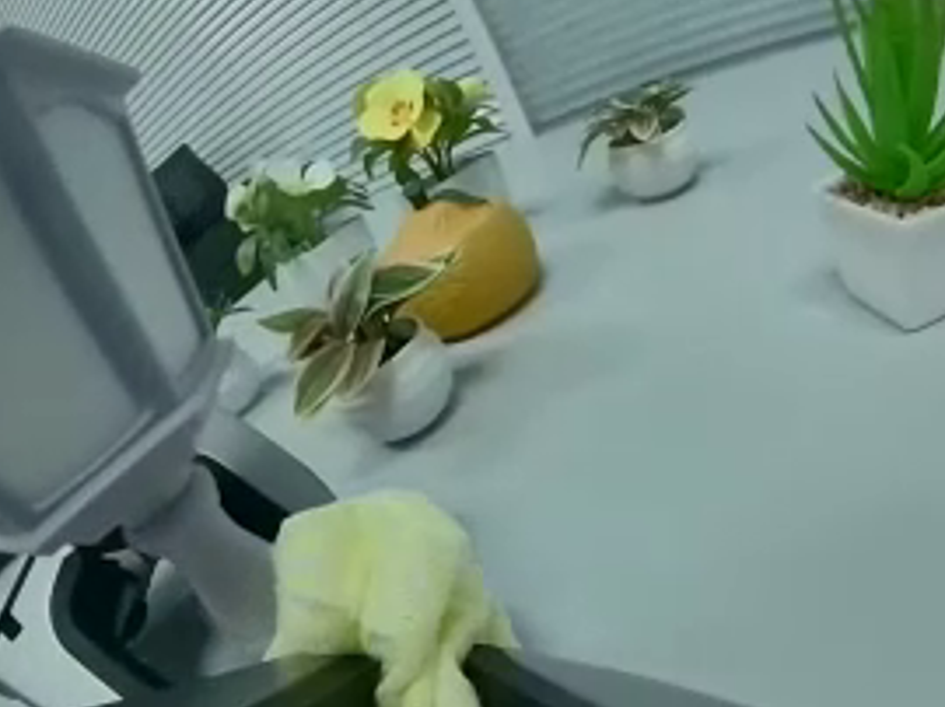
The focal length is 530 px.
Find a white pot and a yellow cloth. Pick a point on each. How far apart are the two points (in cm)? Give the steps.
White pot: at (407, 393), depth ~ 23.1 cm
Yellow cloth: at (376, 575), depth ~ 10.4 cm
Difference in the image plane ~ 3.6 cm
Depth difference = 23.1 - 10.4 = 12.7 cm
Distance = sqrt(difference in the image plane**2 + depth difference**2) = sqrt(3.6**2 + 12.7**2) = 13.2 cm
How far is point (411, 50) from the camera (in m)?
0.754
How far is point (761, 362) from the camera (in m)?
0.177
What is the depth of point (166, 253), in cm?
8.5
